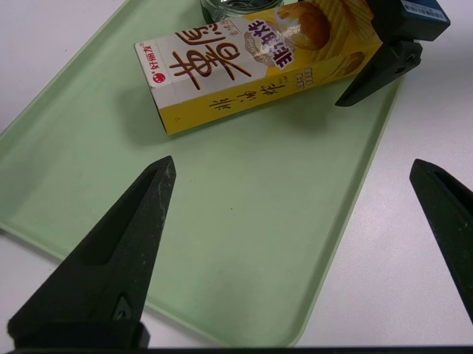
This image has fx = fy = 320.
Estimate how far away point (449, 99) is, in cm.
31.7
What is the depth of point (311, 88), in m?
0.299
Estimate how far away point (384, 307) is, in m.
0.242
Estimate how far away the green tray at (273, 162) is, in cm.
25.9
